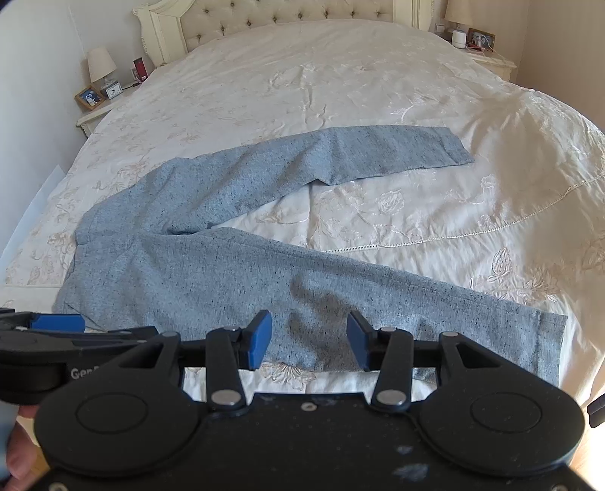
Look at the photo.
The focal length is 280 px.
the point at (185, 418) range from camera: 4.6 cm
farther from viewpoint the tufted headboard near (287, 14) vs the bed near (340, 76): the tufted headboard
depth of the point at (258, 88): 84.4 cm
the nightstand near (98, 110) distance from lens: 128.8 cm
